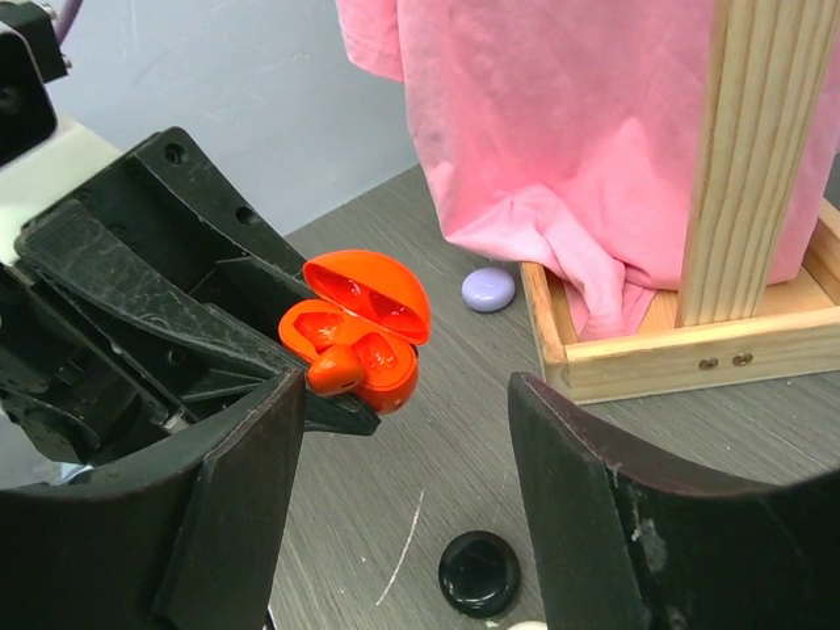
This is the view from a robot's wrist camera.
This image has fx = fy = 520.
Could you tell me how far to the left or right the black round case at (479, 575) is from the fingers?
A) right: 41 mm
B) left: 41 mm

A)

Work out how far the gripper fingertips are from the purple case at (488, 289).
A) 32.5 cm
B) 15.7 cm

A)

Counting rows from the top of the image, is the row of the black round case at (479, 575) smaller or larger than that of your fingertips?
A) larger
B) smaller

A)

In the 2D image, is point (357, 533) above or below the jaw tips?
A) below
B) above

A)

